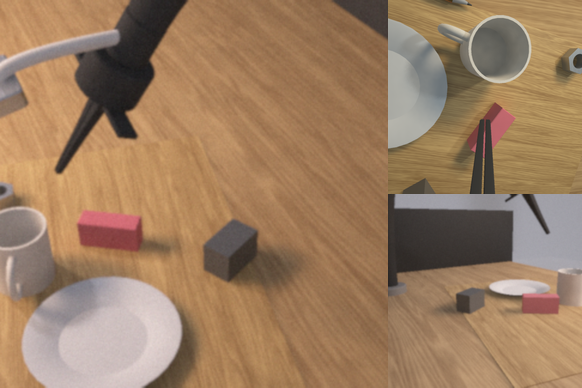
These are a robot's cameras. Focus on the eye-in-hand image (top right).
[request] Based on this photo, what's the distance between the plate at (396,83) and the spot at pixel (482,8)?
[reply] Straight line: 0.168 m.
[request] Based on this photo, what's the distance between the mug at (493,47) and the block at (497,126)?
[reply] Straight line: 0.120 m.
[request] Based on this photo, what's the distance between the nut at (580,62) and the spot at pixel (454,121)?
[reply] Straight line: 0.238 m.
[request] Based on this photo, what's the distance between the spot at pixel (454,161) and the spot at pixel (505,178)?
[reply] Straight line: 0.102 m.
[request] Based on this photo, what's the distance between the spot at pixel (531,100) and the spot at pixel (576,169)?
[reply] Straight line: 0.188 m.
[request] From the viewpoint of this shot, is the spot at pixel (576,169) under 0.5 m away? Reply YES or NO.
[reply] YES
